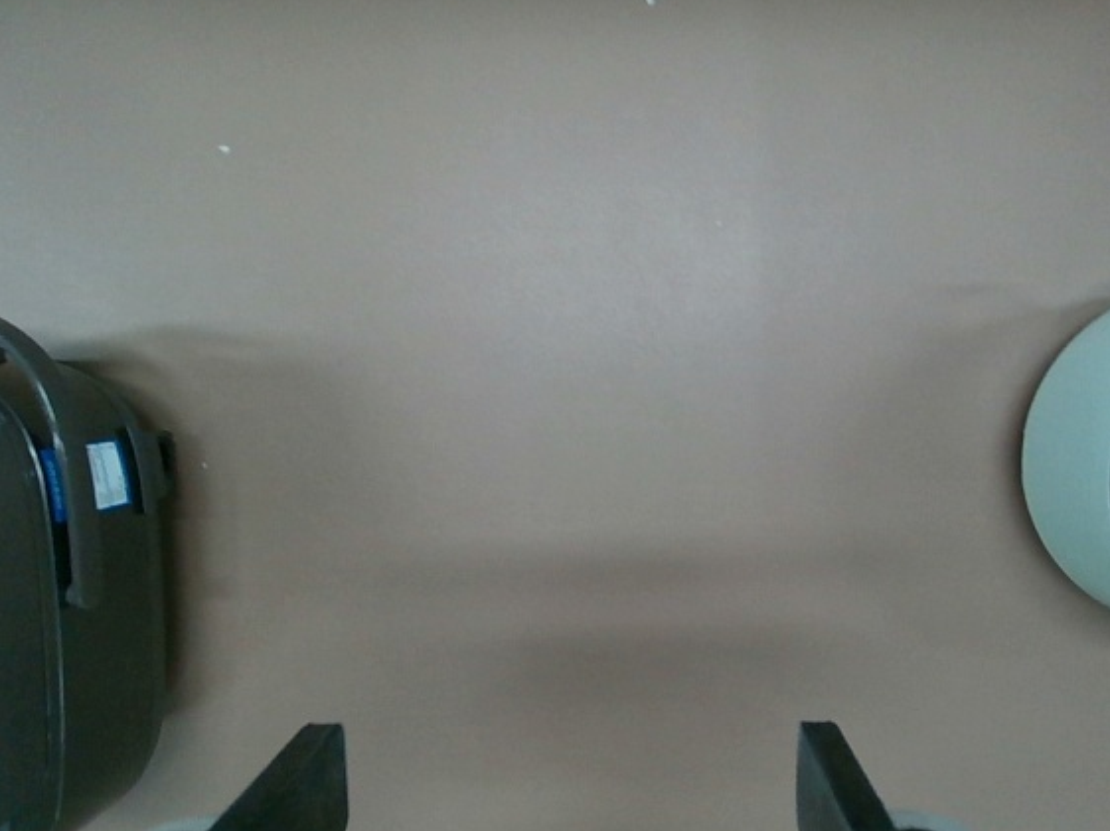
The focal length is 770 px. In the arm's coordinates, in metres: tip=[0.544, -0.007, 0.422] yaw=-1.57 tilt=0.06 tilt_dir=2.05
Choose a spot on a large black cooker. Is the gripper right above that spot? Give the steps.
Large black cooker: at (64, 620)
Where the gripper would land: (637, 468)
Error right in the picture: about -0.346 m
Error up in the picture: about -0.070 m
Picture right, in the arm's axes = (cos(yaw), sin(yaw)) = (cos(-1.57), sin(-1.57)) = (0.001, -1.000)
Picture up, in the arm's axes = (-sin(yaw), cos(yaw)) = (1.000, 0.001)
Move = error right * picture right + error up * picture up = -0.346 * (0.001, -1.000) + (-0.070) * (1.000, 0.001) = (-0.070, 0.346) m
Goal = tip + move = (0.544, -0.007) + (-0.070, 0.346) = (0.474, 0.339) m
Length of the move = sqrt((-0.070)^2 + 0.346^2) = 0.353 m
Lined up (within 0.02 m)? 0.353 >= 0.02, so no
